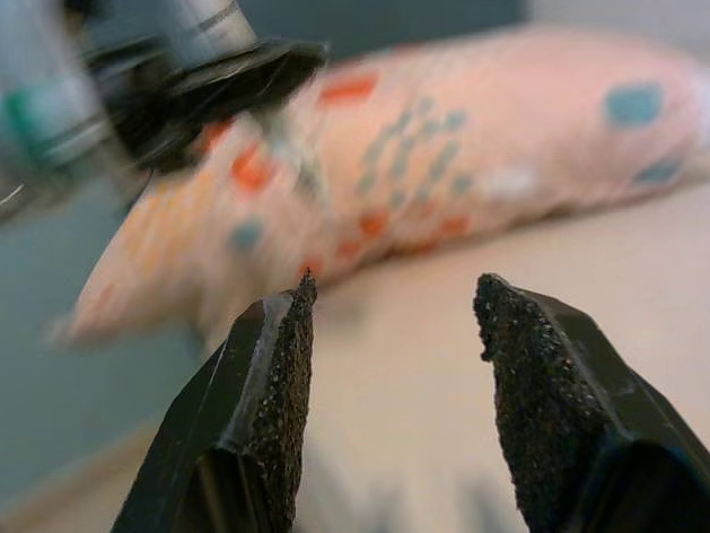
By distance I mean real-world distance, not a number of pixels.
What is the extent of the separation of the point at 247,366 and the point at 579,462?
5.0 cm

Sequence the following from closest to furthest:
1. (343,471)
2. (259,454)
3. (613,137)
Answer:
1. (259,454)
2. (343,471)
3. (613,137)

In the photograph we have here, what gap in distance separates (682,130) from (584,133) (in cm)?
7.5

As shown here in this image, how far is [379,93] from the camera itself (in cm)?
42.1

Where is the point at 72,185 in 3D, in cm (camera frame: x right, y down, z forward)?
(-12.6, -3.6, 20.2)

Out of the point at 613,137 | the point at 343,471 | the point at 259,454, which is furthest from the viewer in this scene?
the point at 613,137

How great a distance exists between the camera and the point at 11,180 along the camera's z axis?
7.66 inches

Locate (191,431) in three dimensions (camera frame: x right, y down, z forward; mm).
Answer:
(-22, 23, 62)

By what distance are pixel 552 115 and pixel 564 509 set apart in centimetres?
37.2

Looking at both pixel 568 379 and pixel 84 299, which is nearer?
pixel 568 379

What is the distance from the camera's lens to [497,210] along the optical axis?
398 millimetres

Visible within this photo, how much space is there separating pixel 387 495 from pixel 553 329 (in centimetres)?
20.5

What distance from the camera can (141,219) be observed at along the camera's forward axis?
1.411 feet

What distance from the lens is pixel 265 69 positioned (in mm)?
204

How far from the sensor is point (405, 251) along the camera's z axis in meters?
0.42

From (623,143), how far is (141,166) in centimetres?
36.1

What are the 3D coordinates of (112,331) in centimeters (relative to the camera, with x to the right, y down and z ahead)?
(-24.1, 6.4, 45.2)

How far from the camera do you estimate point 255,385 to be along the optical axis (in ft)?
0.22

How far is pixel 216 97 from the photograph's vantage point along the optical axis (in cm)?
20.4

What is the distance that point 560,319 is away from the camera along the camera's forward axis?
7.8 cm

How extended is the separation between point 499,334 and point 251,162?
364 mm

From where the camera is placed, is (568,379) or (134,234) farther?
(134,234)

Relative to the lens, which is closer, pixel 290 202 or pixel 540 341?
pixel 540 341
